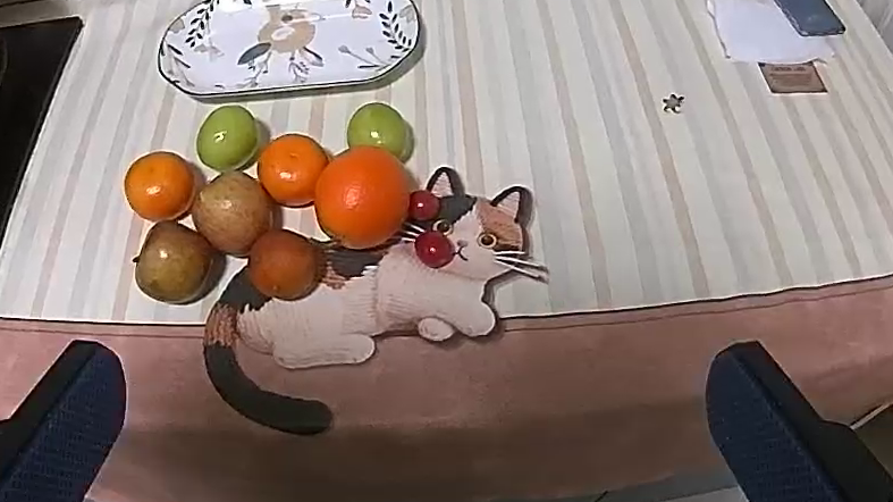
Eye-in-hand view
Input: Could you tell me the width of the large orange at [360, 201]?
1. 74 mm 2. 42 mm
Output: 1
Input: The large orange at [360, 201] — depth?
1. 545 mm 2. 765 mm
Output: 1
